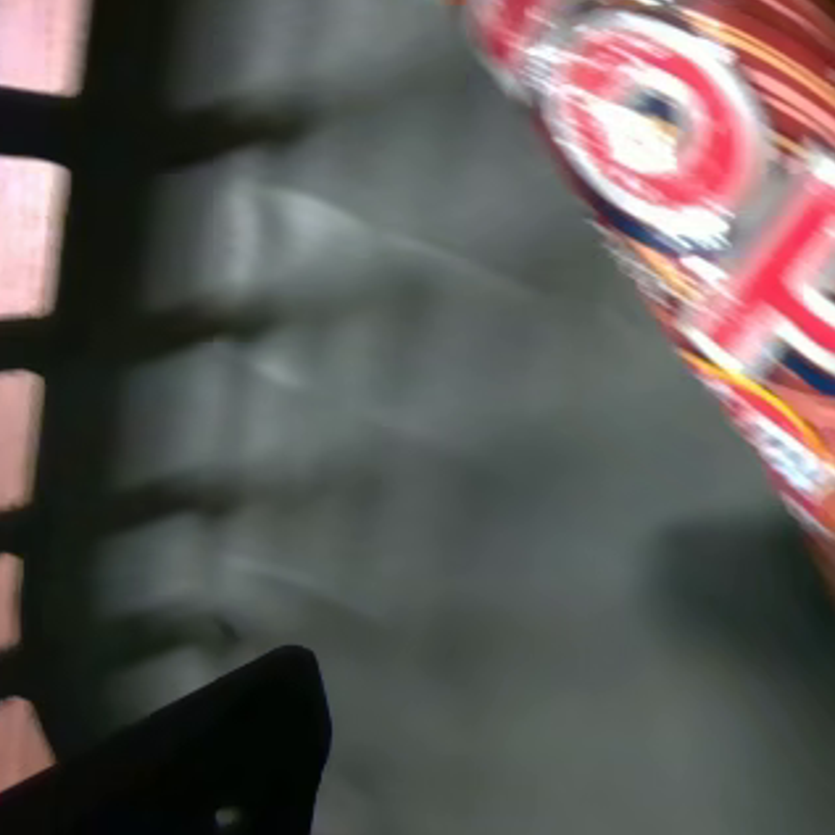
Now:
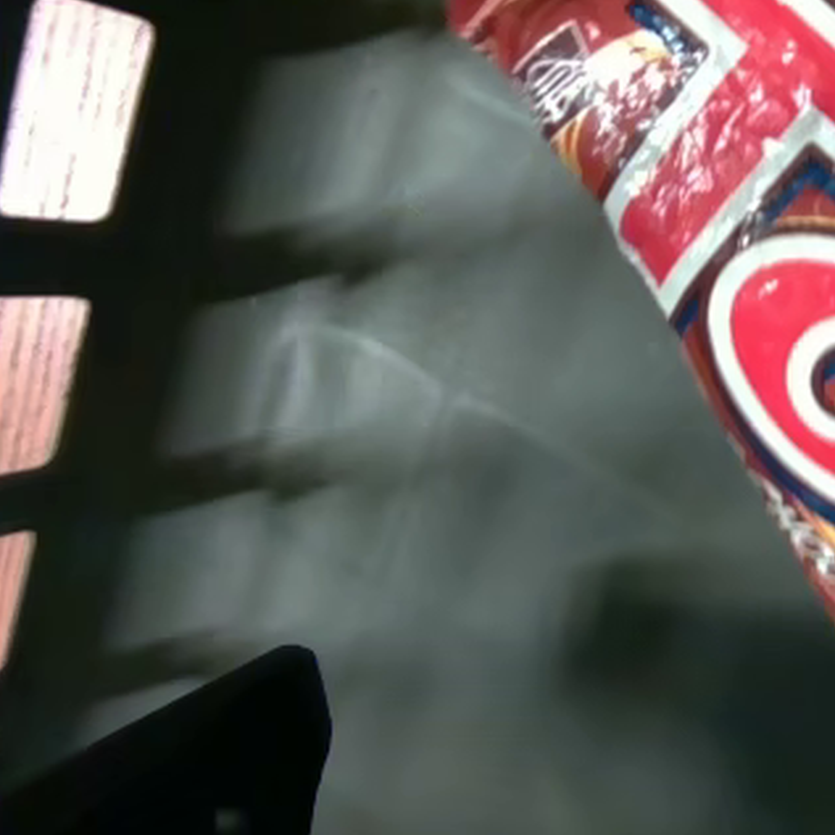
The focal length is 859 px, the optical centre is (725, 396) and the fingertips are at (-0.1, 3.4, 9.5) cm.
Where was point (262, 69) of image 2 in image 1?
out of view
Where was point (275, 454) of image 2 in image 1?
[233, 303]
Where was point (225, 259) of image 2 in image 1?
[171, 132]
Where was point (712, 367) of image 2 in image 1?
[552, 139]
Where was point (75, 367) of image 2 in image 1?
[58, 227]
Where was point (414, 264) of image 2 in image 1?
[332, 122]
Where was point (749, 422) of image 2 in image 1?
[583, 177]
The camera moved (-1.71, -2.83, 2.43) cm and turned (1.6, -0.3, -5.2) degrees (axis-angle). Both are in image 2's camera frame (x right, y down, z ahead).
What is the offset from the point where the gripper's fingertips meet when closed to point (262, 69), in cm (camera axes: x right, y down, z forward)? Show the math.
Match in image 1: out of view, so can't triangulate
Depth: about 11.0 cm
Right of the camera = (x - centre x) * depth / focal length = (262 - 725) * 11.0 / 859 = -5.9 cm
Down from the camera = (y - centre y) * depth / focal length = (69 - 396) * 11.0 / 859 = -4.2 cm
From the fingertips = (right, down, depth) - fingertips = (-5.9, -4.2, 11.0) - (-0.1, 3.4, 9.5) = (-5.8, -7.6, 1.5) cm
Would closing now pinch that exact spot? no
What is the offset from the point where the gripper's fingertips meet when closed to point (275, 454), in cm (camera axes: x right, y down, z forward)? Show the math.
Match in image 1: (233, 303)
Lens distortion: small
With the camera's turn undone = (233, 303) rotated by (-1.6, 0.3, 5.2) degrees = (250, 284)
Disparity in y = 284 - 454 = -170 px
Pixels from centre = 284 - 396 = -112 px
Depth = (focal length * move down - pixels from centre * move ahead) / disparity = (859 * (-2.83) - (-112) * 2.43) / (-170) = (-2430.97 - (-272.16)) / (-170) = -2158.81 / (-170) = 12.7 cm
Right of the camera = (x - centre x) * depth / focal length = (275 - 725) * 12.7 / 859 = -6.7 cm
Down from the camera = (y - centre y) * depth / focal length = (454 - 396) * 12.7 / 859 = 0.9 cm
From the fingertips = (right, down, depth) - fingertips = (-6.7, 0.9, 12.7) - (-0.1, 3.4, 9.5) = (-6.6, -2.5, 3.2) cm
Would closing now pinch that exact spot? no
